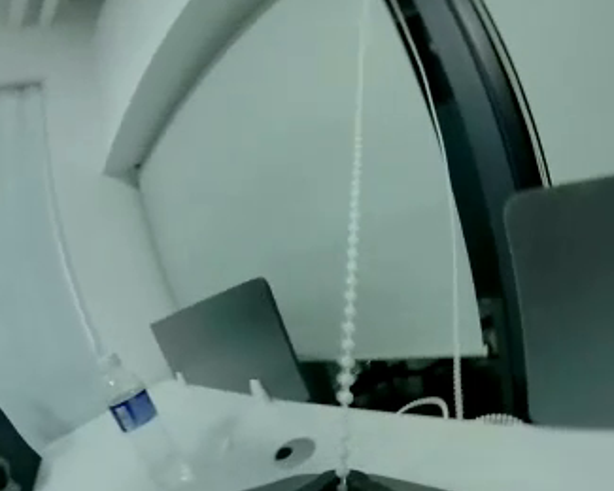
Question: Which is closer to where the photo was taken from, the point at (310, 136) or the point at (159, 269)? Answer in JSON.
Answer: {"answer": "point at (310, 136)"}

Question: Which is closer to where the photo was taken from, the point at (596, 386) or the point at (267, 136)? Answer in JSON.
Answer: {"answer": "point at (596, 386)"}

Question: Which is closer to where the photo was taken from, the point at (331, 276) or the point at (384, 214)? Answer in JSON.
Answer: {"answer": "point at (384, 214)"}

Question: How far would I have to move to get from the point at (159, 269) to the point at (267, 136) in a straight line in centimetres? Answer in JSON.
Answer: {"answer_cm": 92.2}

